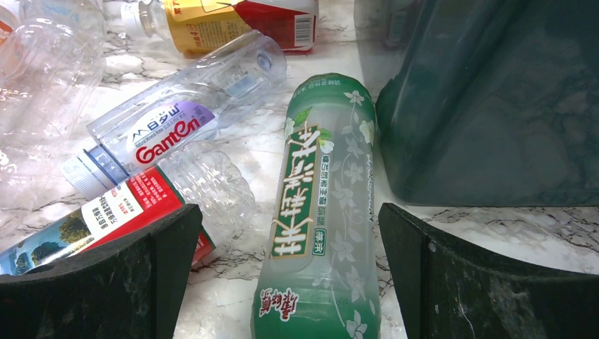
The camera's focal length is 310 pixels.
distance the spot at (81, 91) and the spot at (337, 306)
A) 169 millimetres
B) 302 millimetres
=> B
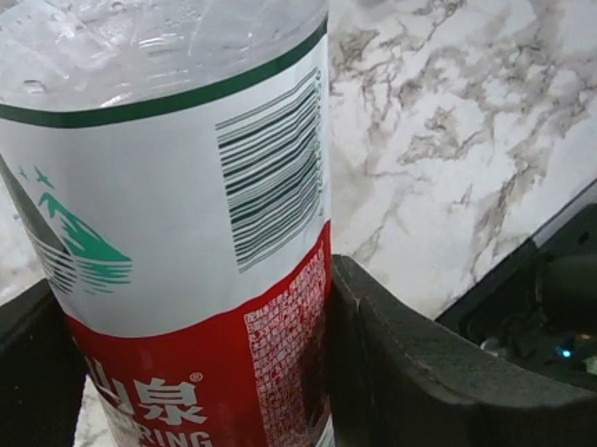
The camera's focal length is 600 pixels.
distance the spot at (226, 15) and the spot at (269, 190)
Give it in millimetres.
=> 26 millimetres
